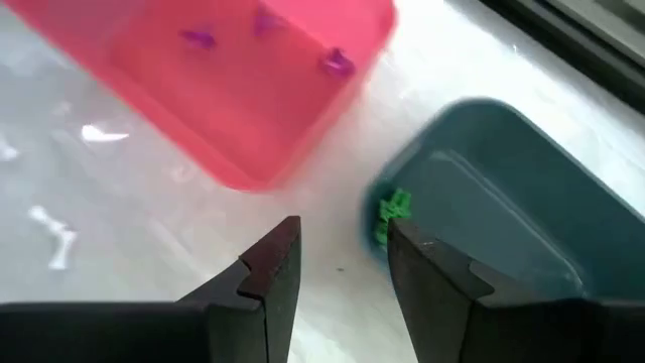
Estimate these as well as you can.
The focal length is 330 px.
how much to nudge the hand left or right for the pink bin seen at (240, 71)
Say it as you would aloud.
Sixty-seven millimetres to the left.
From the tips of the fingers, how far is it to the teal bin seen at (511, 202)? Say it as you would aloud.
One hundred forty-six millimetres.
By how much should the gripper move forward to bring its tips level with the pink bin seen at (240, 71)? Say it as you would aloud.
One hundred forty-three millimetres.
